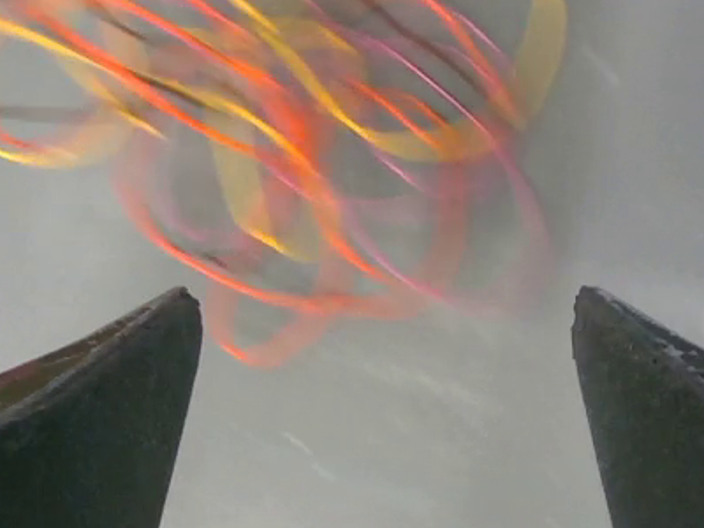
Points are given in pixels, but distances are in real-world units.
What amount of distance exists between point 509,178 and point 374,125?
0.058 meters

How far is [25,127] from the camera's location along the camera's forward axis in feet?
1.077

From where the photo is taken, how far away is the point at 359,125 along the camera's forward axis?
0.909ft

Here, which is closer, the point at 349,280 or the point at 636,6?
the point at 636,6

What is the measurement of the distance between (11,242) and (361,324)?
0.585ft

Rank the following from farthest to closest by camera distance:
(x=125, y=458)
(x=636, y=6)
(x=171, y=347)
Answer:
(x=636, y=6) > (x=171, y=347) > (x=125, y=458)

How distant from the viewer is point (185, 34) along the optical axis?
29.5 centimetres

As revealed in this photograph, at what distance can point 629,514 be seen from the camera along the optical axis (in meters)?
0.114

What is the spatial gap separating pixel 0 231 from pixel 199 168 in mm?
113

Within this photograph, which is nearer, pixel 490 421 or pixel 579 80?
pixel 579 80

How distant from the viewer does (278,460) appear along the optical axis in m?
0.314

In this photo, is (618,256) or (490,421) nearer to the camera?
(618,256)

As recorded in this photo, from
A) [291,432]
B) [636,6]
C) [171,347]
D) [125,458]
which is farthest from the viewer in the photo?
[291,432]

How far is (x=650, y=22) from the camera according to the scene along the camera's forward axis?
236mm

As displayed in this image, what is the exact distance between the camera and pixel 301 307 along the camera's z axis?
0.298m

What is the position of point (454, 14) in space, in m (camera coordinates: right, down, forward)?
(0.040, -0.096, 0.258)

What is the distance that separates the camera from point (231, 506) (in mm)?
326

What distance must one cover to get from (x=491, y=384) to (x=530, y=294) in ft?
0.132

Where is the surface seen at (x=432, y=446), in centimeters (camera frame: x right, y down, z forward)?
(3.4, 7.5, 29.0)

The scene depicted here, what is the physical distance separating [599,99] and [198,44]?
16.8 cm

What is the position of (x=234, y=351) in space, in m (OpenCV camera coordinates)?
(-0.051, 0.038, 0.312)

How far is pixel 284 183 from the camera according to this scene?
0.957 ft

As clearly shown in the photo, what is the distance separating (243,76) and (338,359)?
0.126 metres
